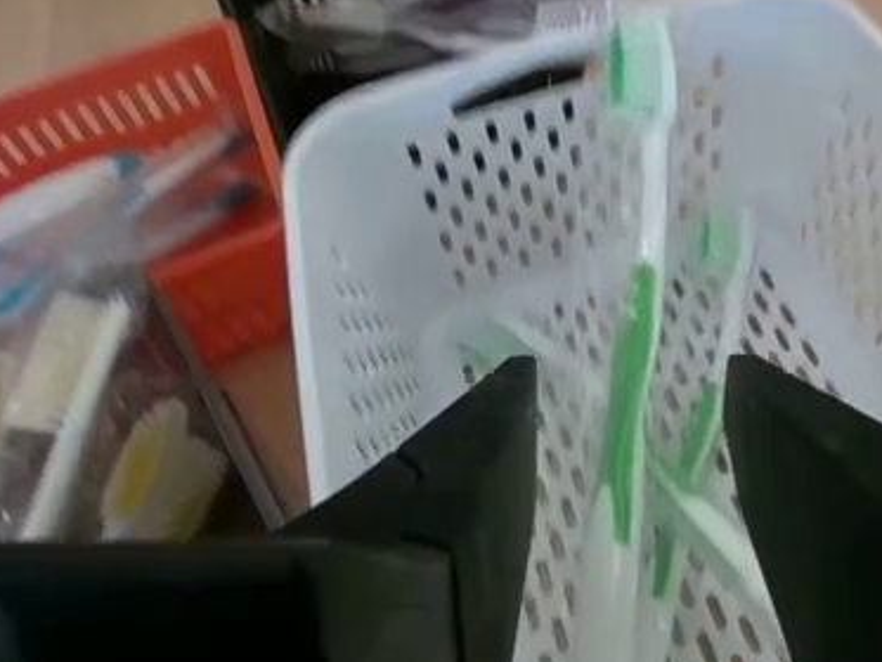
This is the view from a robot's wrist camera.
- Suppose the picture is rotated 270 degrees counterclockwise. Is the green accent @ (637, 336) then in the top or bottom half?
- bottom
- Want the green accent @ (637, 336) closer to the image centre? Push it from which side, right or left?
- right
